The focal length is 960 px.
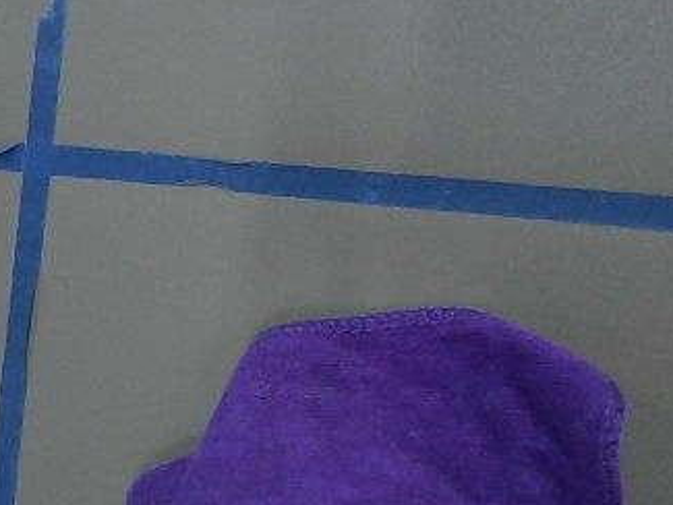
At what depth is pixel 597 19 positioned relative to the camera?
0.277 m

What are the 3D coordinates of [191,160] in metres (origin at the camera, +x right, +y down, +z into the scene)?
(-0.045, -0.029, 0.307)

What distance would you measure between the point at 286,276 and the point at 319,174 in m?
0.033

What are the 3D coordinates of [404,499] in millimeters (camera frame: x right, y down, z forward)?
(20, 71, 270)

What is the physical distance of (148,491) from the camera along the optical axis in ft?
0.964

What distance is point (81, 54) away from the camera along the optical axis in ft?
1.047

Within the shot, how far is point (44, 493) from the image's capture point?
1.032 feet

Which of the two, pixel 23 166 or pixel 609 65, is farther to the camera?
pixel 23 166

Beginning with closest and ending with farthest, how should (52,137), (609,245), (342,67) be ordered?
(609,245), (342,67), (52,137)

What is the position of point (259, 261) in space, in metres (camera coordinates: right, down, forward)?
(-0.024, 0.003, 0.300)

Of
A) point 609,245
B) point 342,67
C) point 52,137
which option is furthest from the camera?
point 52,137

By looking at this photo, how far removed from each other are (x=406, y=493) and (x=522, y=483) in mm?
34

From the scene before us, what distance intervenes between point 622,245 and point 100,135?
167 millimetres

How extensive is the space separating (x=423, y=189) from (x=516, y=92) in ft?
0.128

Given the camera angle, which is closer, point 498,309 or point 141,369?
point 498,309

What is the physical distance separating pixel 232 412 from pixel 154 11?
132 millimetres

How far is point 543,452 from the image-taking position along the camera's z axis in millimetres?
268

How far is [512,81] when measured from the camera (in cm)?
28.2

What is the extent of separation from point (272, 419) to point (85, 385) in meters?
0.075

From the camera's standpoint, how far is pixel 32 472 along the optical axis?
1.038 feet

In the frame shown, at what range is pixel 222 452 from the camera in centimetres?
26.2

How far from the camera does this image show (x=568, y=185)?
276mm

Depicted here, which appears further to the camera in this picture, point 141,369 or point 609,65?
point 141,369
